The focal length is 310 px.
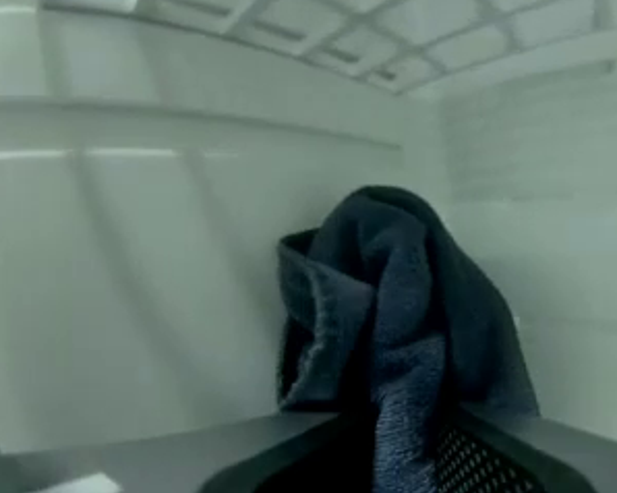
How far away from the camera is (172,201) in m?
0.090

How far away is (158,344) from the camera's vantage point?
3.36 inches

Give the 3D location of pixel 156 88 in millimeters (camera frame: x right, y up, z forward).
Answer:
(-46, 44, 86)

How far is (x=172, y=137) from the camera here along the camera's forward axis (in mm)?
89

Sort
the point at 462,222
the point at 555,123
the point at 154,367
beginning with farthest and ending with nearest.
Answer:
the point at 462,222 → the point at 555,123 → the point at 154,367

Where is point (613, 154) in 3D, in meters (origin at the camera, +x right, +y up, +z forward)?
(0.124, 0.040, 0.087)

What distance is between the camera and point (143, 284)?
0.084 m

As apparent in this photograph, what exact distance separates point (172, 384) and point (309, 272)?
54 millimetres

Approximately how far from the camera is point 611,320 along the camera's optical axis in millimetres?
93

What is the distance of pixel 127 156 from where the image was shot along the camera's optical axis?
0.082m

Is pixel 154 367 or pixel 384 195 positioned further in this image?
pixel 384 195

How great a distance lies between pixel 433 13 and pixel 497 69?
0.051 metres

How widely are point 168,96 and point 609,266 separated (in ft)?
0.578

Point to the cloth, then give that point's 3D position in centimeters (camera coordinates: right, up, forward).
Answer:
[400, 324], at (2.9, -2.6, 9.7)

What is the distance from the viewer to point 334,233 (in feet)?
0.366

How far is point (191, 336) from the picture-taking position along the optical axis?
0.091 meters

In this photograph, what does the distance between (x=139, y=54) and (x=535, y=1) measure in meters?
0.122

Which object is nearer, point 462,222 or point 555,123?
point 555,123
